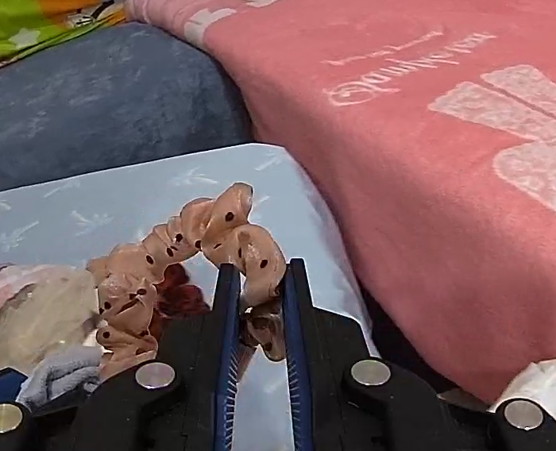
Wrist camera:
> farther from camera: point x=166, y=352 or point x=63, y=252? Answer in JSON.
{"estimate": "point x=63, y=252"}
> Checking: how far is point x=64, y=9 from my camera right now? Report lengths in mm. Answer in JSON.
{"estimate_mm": 897}
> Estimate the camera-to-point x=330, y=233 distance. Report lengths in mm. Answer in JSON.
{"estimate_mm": 485}
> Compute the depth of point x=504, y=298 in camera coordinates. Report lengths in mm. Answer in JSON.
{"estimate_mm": 399}
